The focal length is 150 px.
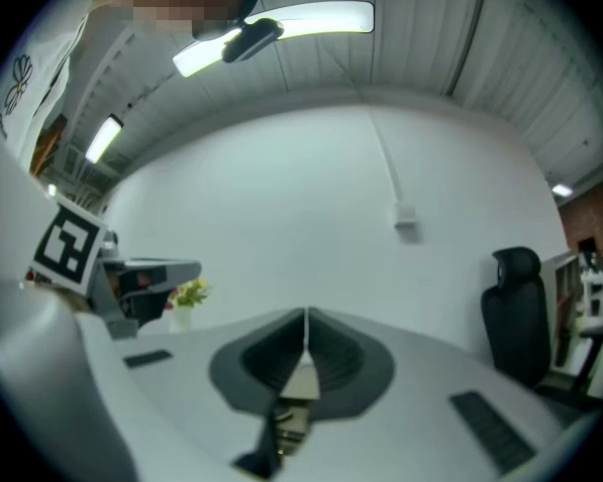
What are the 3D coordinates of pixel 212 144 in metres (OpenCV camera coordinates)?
(-0.668, -0.711, 0.920)

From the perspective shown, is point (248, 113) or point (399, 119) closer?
point (399, 119)

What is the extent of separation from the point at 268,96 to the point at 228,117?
0.390 m

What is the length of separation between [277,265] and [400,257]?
487 mm

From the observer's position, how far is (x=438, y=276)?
0.471 metres

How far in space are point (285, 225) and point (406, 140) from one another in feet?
2.679

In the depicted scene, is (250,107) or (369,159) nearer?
(369,159)

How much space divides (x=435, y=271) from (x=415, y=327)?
0.231 m

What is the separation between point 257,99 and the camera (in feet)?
3.302

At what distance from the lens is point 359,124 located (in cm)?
72.0

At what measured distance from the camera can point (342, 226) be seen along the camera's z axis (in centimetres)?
59.4

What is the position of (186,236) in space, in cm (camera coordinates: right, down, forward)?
(-65.0, -2.0, 74.3)

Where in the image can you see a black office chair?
(514,304)

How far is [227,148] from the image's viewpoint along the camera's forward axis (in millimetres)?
862

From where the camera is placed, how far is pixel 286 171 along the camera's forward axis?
0.712 metres

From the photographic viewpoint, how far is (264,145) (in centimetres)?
79.7

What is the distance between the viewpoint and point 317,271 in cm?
56.9

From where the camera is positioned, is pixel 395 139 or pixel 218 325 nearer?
pixel 218 325
